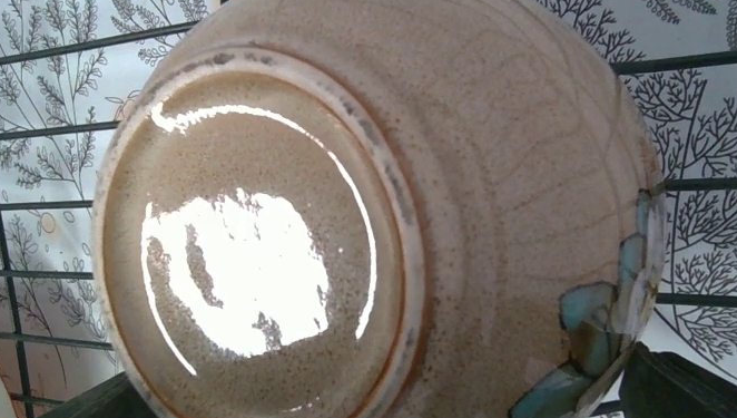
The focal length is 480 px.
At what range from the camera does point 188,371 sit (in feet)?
0.240

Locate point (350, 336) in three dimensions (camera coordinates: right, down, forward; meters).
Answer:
(-0.002, 0.016, 0.061)

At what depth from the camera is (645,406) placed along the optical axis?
3.35 inches

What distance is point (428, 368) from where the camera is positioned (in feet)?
0.192

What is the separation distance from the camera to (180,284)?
7.2 centimetres

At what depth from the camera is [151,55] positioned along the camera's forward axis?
17.9 centimetres

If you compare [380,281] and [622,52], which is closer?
[380,281]

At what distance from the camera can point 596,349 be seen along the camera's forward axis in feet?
0.221

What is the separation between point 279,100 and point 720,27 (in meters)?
0.116

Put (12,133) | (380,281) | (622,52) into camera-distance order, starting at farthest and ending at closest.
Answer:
(12,133), (622,52), (380,281)

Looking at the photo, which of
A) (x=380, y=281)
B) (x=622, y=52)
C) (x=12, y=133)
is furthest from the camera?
(x=12, y=133)

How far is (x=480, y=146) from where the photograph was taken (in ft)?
0.199

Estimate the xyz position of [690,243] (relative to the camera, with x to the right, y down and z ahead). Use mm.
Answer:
(85, 9, 123)

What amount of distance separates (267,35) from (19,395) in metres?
0.259

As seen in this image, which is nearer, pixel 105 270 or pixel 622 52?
pixel 105 270

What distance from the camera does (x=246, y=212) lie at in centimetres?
6.6

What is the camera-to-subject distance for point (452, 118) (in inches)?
2.38

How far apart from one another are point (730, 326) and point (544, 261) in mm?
97

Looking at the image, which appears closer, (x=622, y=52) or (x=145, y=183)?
(x=145, y=183)

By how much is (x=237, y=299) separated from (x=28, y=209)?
198 millimetres

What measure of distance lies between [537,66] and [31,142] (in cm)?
22.0

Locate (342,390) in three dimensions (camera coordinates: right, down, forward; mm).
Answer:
(-3, 24, 62)
